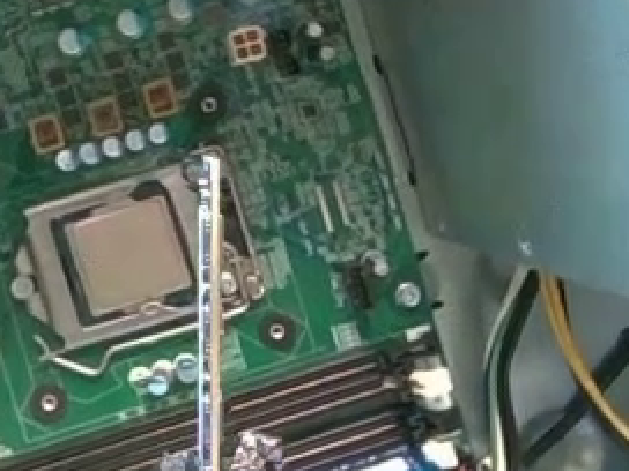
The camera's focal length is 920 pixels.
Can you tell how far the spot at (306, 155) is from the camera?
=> 11.7 inches
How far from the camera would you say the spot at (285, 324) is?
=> 11.8 inches
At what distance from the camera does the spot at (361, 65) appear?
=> 11.8 inches
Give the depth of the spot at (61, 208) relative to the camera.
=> 10.9 inches
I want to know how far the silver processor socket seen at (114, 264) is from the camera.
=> 11.0 inches
